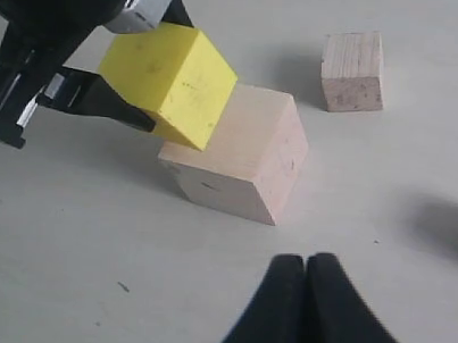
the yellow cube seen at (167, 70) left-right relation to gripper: left
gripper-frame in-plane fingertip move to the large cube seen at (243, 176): left 0.037 m, down 0.088 m
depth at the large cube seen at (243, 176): 0.394 m
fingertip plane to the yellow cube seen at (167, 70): 0.218 m
